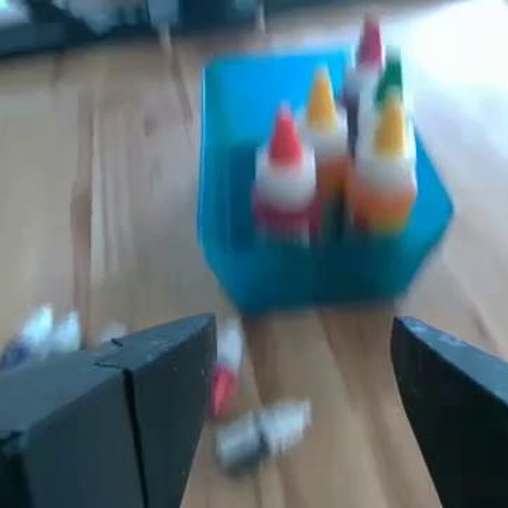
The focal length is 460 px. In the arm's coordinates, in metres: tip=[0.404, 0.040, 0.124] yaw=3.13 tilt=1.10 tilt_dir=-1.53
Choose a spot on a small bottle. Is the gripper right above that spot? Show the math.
Small bottle: at (284, 192)
Where the gripper would land: (324, 492)
Gap right in the picture ≈ -0.007 m
Gap up in the picture ≈ 0.095 m
Picture right, in the arm's axes = (cos(yaw), sin(yaw)) = (cos(3.13), sin(3.13)) = (-1.000, 0.012)
Picture up, in the arm's axes = (-sin(yaw), cos(yaw)) = (-0.012, -1.000)
Move = gap right × picture right + gap up × picture up = -0.007 × (-1.000, 0.012) + 0.095 × (-0.012, -1.000) = (0.006, -0.095) m
Target = tip + move = (0.404, 0.040) + (0.006, -0.095) = (0.410, -0.055) m
Length of the move = √(0.006² + (-0.095)²) = 0.095 m
Lined up (within 0.02 m)? 0.095 ≥ 0.02, so no
